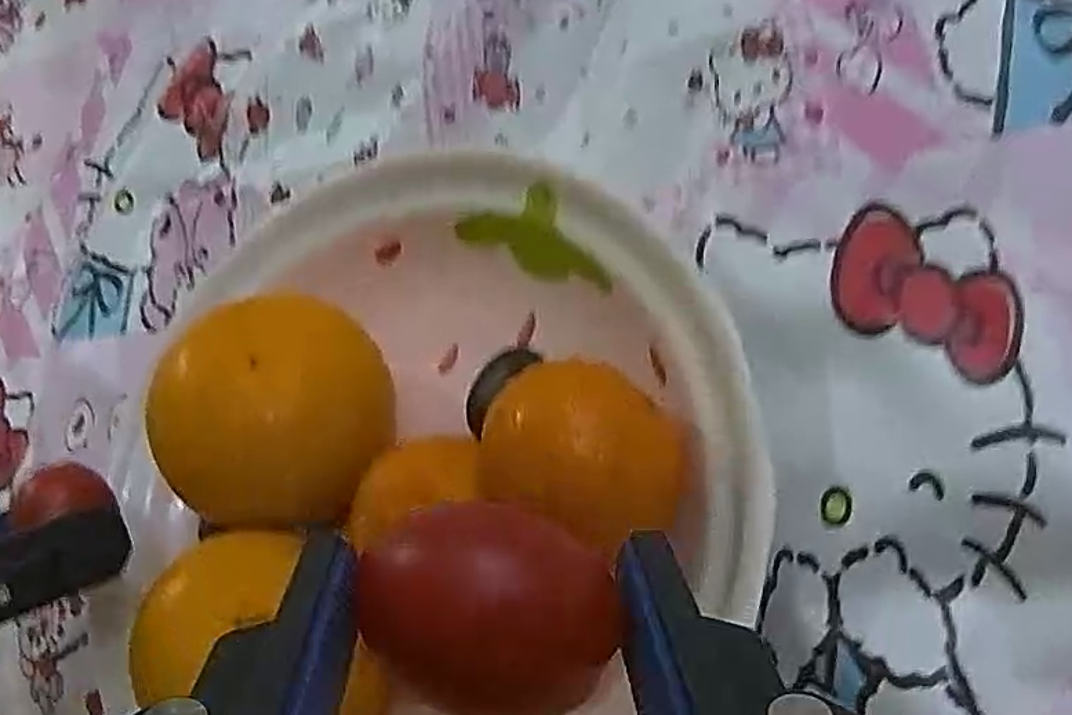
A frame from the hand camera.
Tell which is farther away: the oval red tomato @ (486, 605) or the red cherry tomato @ (55, 493). Use a full sentence.
Of the oval red tomato @ (486, 605) and the red cherry tomato @ (55, 493), the camera is farther from the red cherry tomato.
Would the oval red tomato @ (486, 605) make it through a 0.8 in-wide passage? Answer yes or no.
no
Let me know the depth of the white-rimmed pink plate. Report lengths in inches. Use a full sentence.
The z-distance from the camera to the white-rimmed pink plate is 9.0 in.
If you stretched a string from the oval red tomato @ (486, 605) straight to the red cherry tomato @ (55, 493), how long would it be in inches? Use a full sentence.
The Euclidean distance from the oval red tomato @ (486, 605) to the red cherry tomato @ (55, 493) measures 5.5 in.
